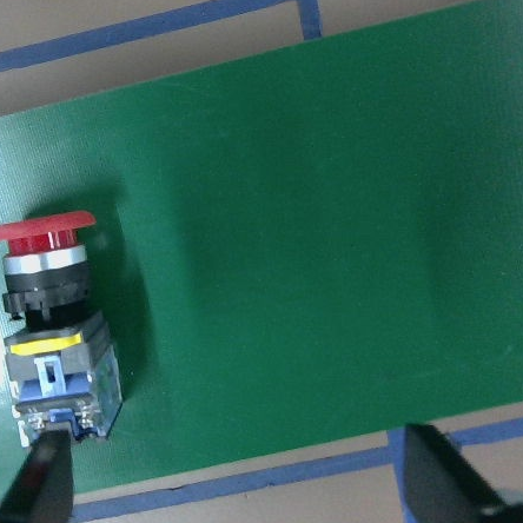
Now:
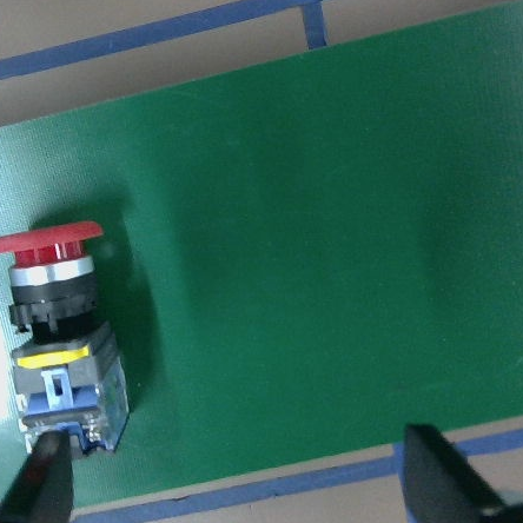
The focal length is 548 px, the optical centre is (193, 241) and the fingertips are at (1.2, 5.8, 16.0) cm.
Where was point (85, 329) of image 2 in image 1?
[78, 317]
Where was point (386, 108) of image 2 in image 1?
[380, 98]
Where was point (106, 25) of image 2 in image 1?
[104, 18]
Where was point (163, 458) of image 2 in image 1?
[156, 446]
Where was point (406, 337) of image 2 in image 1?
[397, 326]
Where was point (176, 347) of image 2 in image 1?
[169, 336]
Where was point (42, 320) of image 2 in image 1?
[36, 308]
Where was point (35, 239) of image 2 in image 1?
[29, 228]
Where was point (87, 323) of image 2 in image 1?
[80, 311]
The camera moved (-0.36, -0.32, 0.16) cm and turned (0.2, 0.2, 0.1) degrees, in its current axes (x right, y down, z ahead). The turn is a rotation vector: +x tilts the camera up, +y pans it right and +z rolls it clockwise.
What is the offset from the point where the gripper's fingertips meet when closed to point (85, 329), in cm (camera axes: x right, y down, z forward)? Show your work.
In image 1: (78, 317)
Lens distortion: small
With the camera's turn undone = (78, 317) rotated by (-0.2, -0.2, -0.1) degrees = (76, 319)
Shift in y = 319 - 329 = -10 px
Pixels from centre = 319 - 241 = 78 px
Depth = (focal length · move down - pixels from centre · move ahead) / shift = (548 · (-0.32) - 78 · 0.16) / (-10) = (-175.36 - 12.48) / (-10) = -187.84 / (-10) = 18.8 cm
Right of the camera = (x - centre x) · depth / focal length = (85 - 193) · 18.8 / 548 = -3.7 cm
Down from the camera = (y - centre y) · depth / focal length = (329 - 241) · 18.8 / 548 = 3.0 cm
Offset = (right, down, depth) - fingertips = (-3.7, 3.0, 18.8) - (1.2, 5.8, 16.0) = (-4.9, -2.8, 2.8) cm
Between the fingers? no
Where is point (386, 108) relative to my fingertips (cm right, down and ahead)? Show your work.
In image 1: (380, 98)
Lens distortion: small
With the camera's turn undone = (380, 98) rotated by (-0.2, -0.2, -0.1) degrees = (377, 100)
Shift in x = 377 - 386 = -9 px, too small to triangulate
Depth ≈ 20.2 cm
Right of the camera = (x - centre x) · depth / focal length = (386 - 193) · 20.2 / 548 = 7.1 cm
Down from the camera = (y - centre y) · depth / focal length = (108 - 241) · 20.2 / 548 = -4.9 cm
Offset = (right, down, depth) - fingertips = (7.1, -4.9, 20.2) - (1.2, 5.8, 16.0) = (5.9, -10.7, 4.2) cm
Between the fingers? no
